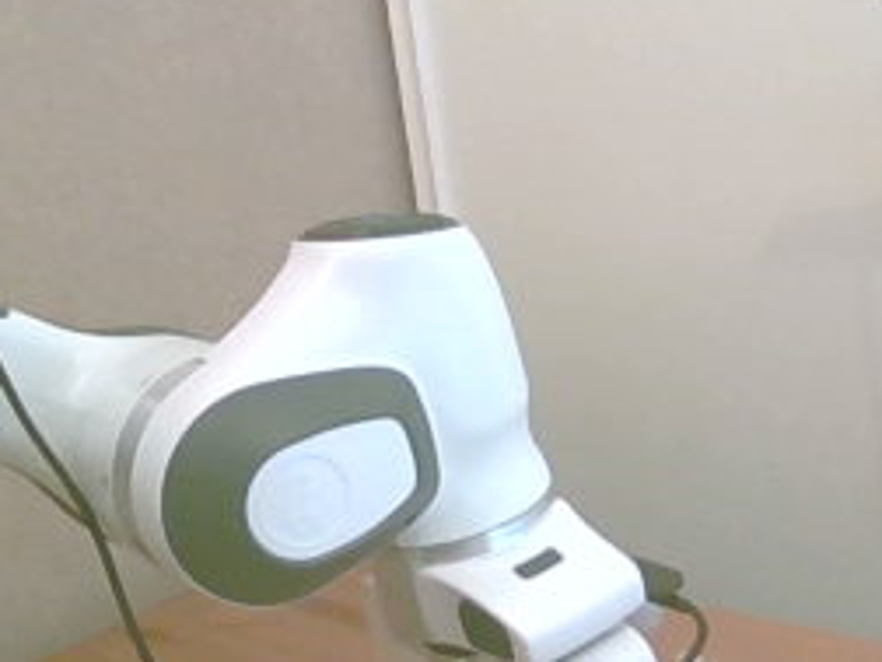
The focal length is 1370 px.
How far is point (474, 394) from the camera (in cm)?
55.2
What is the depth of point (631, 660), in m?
0.554
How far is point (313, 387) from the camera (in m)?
0.509
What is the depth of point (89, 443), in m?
0.559
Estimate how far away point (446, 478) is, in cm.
55.5
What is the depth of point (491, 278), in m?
0.565
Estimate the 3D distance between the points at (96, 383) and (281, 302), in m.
0.100
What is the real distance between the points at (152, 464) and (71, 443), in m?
0.087
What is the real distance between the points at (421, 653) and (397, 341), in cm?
19.2
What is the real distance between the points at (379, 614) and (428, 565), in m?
0.126
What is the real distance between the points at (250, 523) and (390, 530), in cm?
5.7
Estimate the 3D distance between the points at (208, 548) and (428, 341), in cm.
11.7
